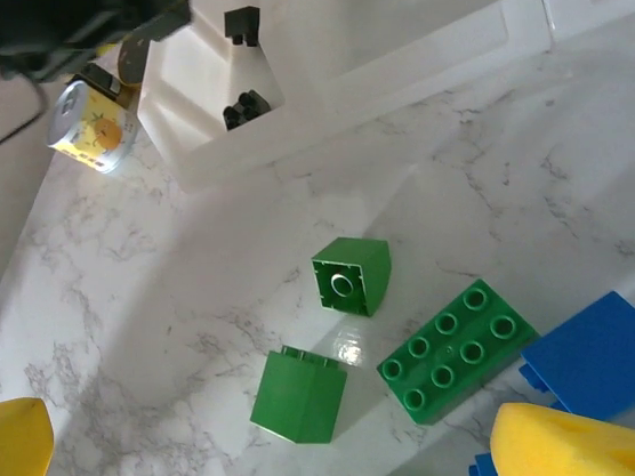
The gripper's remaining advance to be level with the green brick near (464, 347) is 8.4 centimetres.
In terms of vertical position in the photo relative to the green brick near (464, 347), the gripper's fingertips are further down.
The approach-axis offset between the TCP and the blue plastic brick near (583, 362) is 5.6 centimetres.
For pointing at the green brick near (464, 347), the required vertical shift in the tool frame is down.
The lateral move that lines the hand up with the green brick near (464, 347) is 8.0 centimetres to the right.
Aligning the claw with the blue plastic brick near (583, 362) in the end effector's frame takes 10.8 centimetres to the right and 2.8 centimetres down.
